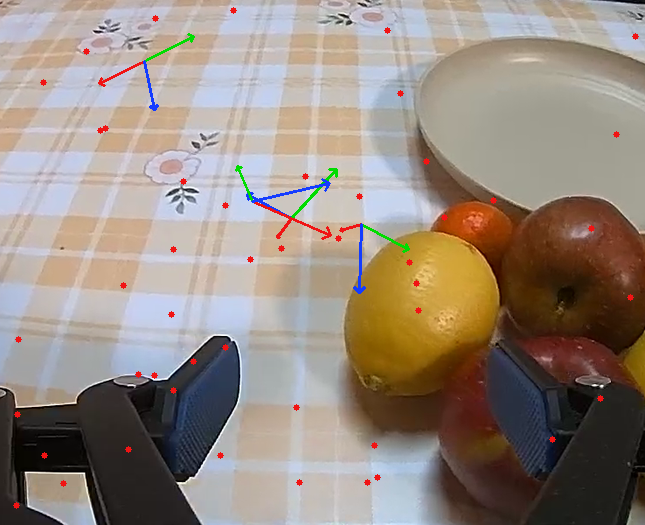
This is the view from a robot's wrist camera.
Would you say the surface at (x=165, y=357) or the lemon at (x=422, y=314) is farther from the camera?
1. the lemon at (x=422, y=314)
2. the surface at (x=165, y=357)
2. the surface at (x=165, y=357)
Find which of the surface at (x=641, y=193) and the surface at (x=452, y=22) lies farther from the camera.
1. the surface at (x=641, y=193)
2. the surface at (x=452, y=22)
2. the surface at (x=452, y=22)
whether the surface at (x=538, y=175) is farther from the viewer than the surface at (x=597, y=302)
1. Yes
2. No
1. Yes
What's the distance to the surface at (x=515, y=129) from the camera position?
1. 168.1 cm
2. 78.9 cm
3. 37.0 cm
3. 37.0 cm
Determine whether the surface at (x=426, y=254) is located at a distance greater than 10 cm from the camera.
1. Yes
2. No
1. Yes
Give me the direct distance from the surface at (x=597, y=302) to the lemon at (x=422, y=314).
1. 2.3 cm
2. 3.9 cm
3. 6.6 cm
3. 6.6 cm
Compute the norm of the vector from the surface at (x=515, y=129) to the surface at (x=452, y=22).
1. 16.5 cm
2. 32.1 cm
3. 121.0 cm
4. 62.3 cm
1. 16.5 cm
